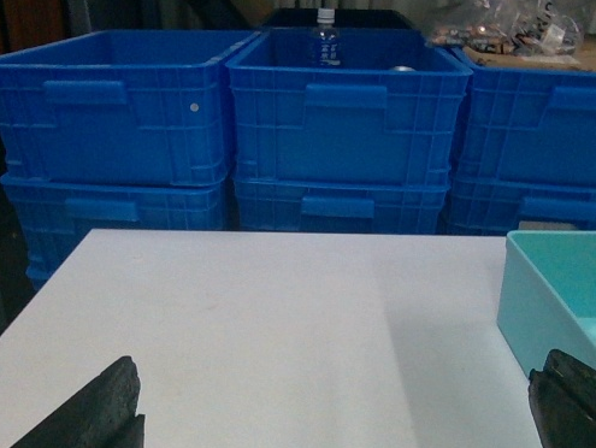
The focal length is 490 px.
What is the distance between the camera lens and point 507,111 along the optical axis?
0.662 metres

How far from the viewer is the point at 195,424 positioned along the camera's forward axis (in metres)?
0.379

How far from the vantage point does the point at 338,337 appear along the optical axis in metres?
0.475

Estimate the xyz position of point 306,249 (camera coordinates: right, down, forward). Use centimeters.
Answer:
(1.0, 3.4, 62.7)

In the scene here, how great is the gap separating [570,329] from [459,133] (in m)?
0.409

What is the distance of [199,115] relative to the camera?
0.619 meters

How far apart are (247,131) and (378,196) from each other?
0.664 feet

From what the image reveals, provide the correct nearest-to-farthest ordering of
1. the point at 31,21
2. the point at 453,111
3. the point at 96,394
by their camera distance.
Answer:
1. the point at 96,394
2. the point at 453,111
3. the point at 31,21

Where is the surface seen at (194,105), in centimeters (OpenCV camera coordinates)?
(-12.9, -14.7, 61.2)

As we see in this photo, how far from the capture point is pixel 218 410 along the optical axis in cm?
39.2

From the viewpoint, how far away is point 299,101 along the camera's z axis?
63.8cm

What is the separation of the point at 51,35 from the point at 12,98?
0.431 metres

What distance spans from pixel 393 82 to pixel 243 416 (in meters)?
0.436

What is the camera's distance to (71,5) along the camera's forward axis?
2.956 feet

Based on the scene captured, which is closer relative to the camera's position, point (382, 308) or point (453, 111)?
point (382, 308)

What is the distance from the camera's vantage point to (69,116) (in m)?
0.623

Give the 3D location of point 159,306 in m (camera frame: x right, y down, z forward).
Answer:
(-0.149, 0.089, 0.520)

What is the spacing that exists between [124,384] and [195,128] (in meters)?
0.564

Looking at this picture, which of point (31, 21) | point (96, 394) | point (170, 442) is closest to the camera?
point (96, 394)

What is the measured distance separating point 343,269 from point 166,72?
0.317 metres

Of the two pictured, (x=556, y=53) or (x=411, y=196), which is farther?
(x=556, y=53)

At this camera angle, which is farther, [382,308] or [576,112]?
[576,112]

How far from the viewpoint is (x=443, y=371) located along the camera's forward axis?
0.432 metres
